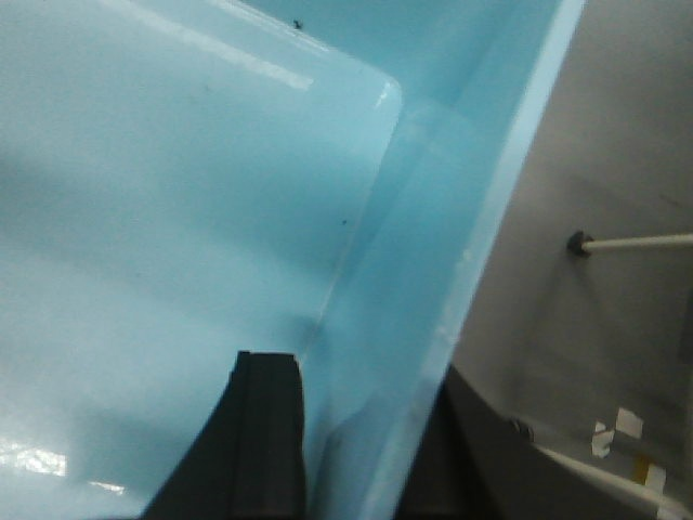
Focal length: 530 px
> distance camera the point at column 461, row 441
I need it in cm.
7.8 centimetres
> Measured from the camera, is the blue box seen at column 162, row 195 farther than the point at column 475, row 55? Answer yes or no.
Yes
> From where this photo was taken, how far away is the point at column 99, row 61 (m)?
0.187 metres
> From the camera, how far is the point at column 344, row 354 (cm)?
14.3 centimetres
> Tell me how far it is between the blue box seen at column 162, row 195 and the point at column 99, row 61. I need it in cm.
5.2 centimetres
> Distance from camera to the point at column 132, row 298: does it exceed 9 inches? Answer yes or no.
No
